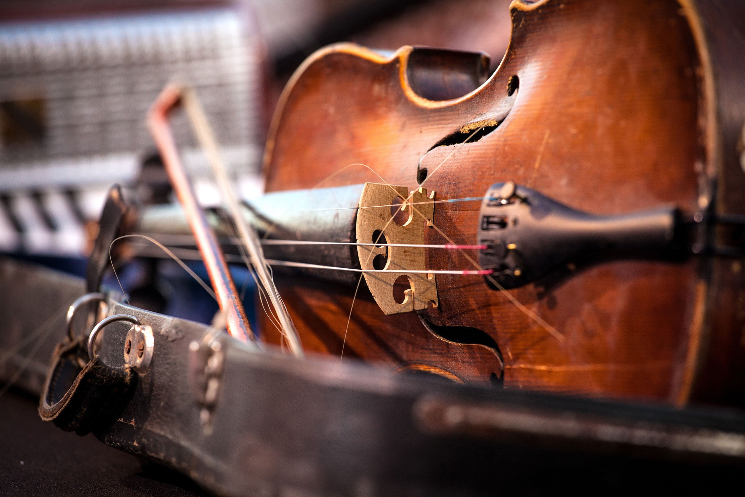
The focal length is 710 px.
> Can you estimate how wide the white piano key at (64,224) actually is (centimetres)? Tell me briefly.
Probably around 1.9 cm.
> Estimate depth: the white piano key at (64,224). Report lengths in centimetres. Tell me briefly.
The white piano key at (64,224) sits about 49.8 cm away.
